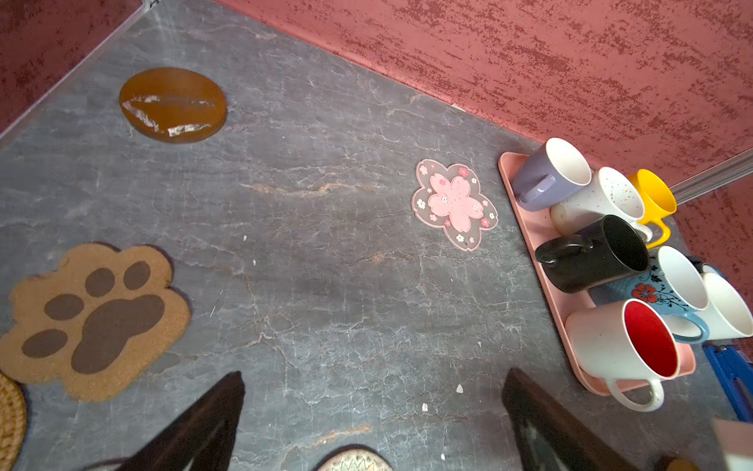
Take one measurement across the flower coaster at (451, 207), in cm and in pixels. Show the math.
Physical span ~ 14.4 cm
Opposite edges: (415, 173), (491, 228)
Span in the image = sqrt((491 - 415)**2 + (228 - 173)**2) = 94 px
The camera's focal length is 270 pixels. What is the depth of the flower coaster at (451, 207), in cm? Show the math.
Depth = focal length * physical span / span in the image = 270 * 14.4 / 94 = 41.4 cm
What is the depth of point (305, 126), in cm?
39.0
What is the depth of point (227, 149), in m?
0.336
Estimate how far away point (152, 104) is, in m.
0.315
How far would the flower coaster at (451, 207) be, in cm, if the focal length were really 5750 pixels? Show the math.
Depth = focal length * physical span / span in the image = 5750 * 14.4 / 94 = 880.9 cm
